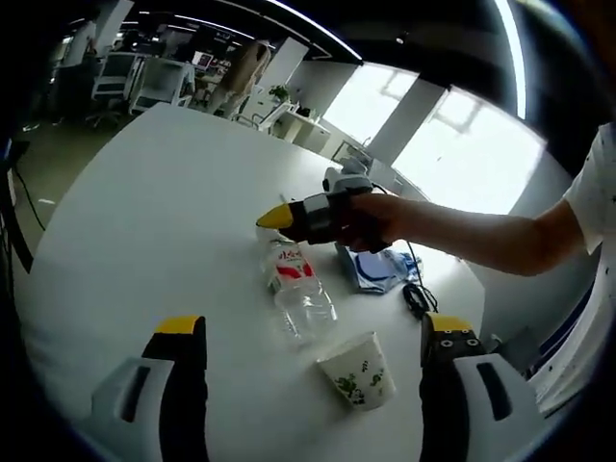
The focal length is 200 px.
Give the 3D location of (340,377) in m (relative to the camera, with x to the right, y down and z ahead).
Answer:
(0.028, 0.154, 0.168)

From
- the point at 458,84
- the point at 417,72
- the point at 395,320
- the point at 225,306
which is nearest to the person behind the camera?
the point at 225,306

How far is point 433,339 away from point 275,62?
6.058 m

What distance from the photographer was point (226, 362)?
0.499 feet

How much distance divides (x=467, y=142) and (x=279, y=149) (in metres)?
2.612

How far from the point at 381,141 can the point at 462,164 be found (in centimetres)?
138.6

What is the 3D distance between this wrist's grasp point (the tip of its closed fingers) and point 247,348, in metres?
0.111

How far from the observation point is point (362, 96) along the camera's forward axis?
3.362 m

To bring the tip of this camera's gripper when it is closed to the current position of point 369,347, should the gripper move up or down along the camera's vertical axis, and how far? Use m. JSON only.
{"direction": "down", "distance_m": 0.070}

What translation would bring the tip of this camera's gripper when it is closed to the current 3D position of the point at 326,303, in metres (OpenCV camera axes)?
(0.018, 0.037, 0.104)

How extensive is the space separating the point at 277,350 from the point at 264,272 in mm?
110

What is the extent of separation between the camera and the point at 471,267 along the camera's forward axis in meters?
1.807

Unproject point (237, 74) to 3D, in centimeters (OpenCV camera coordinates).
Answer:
(-80.8, -163.9, 156.8)

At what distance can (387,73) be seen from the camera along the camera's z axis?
2927 millimetres

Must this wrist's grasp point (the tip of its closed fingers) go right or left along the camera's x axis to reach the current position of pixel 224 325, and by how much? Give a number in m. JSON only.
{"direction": "left", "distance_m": 0.091}

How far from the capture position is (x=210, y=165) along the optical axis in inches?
15.65

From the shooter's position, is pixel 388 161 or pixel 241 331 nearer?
pixel 241 331

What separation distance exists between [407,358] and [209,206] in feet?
1.414

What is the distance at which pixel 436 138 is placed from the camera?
2.293 m

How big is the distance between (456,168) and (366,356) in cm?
278.0

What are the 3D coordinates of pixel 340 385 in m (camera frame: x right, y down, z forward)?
(0.029, 0.167, 0.168)

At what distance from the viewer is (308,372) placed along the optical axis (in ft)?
0.613

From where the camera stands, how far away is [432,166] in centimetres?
234.5

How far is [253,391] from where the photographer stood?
0.142m

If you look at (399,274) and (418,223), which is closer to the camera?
(418,223)

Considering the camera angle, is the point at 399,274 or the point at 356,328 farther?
the point at 399,274

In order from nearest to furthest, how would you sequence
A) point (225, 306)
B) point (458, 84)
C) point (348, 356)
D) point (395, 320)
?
point (348, 356), point (225, 306), point (395, 320), point (458, 84)
